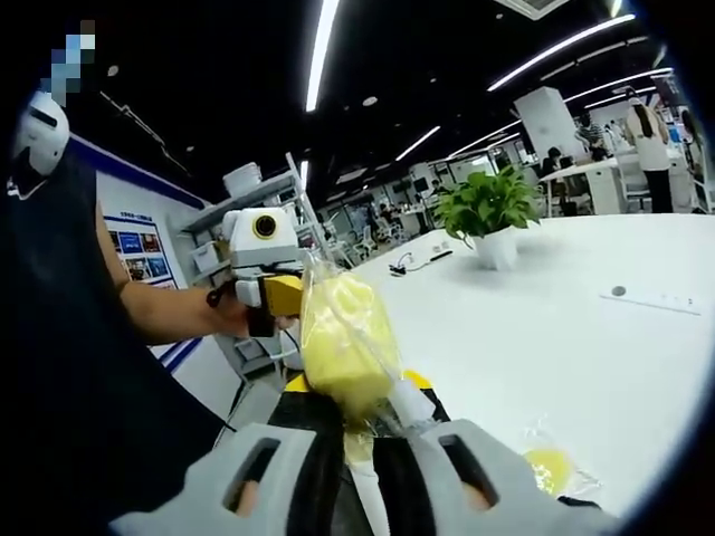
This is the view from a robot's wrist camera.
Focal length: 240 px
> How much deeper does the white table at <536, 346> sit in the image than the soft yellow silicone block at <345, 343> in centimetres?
23.2 cm.
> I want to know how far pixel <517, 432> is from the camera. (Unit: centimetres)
19.1 cm.
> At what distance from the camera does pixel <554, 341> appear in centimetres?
29.4 cm.
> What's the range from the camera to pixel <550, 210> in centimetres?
253.8 cm.
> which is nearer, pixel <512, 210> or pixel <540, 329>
Pixel <540, 329>.
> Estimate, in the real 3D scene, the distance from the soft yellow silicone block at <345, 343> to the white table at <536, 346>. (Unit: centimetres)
41.4 cm.
